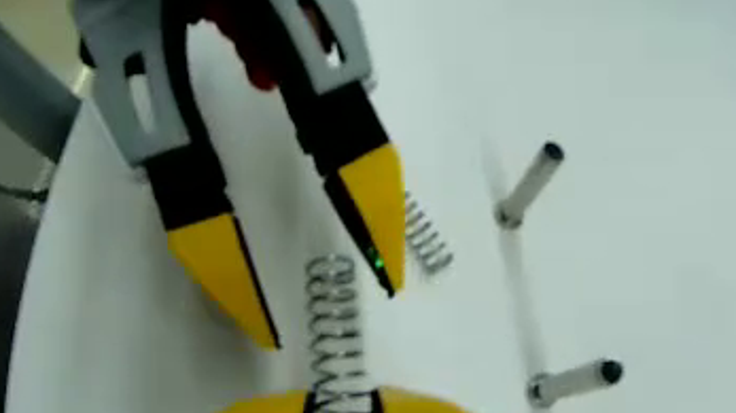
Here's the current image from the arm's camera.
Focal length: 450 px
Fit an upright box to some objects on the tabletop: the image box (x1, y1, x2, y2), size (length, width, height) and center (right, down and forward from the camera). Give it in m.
1. metal cylindrical pin: [526, 360, 624, 409], [0.014, 0.011, 0.058], [0.080, 0.073, 0.158] m
2. metal cylindrical pin: [494, 142, 564, 229], [0.012, 0.009, 0.058], [0.075, -0.006, 0.201] m

